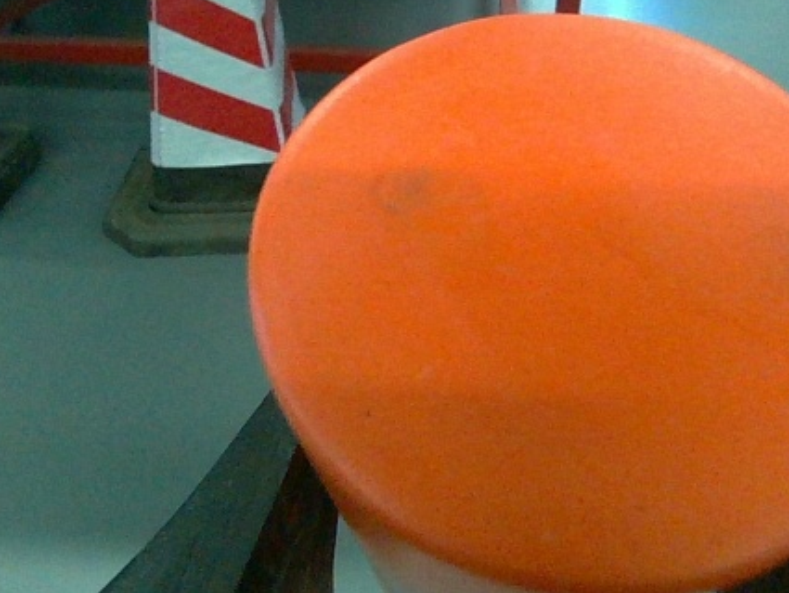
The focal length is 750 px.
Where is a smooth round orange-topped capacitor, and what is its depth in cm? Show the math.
Location: (585, 290)
Endpoints: (444, 29), (724, 589)
Size in the image = √((724 - 444)² + (589 - 29)²) = 626 px
Actual size ≈ 5.6 cm
Depth = focal length · actual size / size in the image = 750 · 5.6 / 626 = 6.7 cm
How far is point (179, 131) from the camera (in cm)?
108.2
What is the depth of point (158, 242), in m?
1.07
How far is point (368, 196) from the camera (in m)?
0.07
